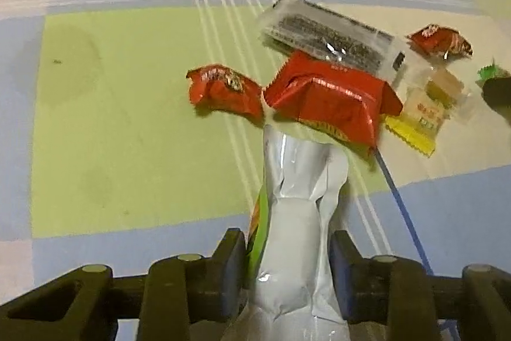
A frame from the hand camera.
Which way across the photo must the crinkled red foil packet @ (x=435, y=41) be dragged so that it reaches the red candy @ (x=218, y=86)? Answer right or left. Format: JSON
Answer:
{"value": "left"}
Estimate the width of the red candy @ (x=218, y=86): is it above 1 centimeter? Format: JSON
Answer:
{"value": true}
